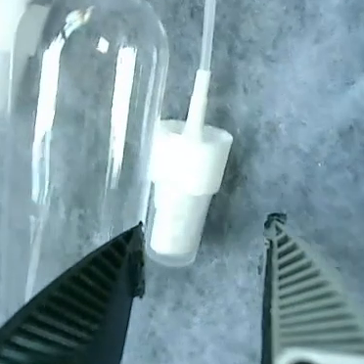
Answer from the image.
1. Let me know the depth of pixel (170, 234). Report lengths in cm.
That's 13.6 cm.
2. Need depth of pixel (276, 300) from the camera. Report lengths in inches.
About 3.8 in.
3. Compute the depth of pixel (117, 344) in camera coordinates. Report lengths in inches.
About 4.1 in.
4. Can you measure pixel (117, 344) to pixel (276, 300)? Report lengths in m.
approx 0.039 m
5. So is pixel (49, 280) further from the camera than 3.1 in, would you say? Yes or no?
yes
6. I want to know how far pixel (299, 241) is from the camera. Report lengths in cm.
It's 12.0 cm away.
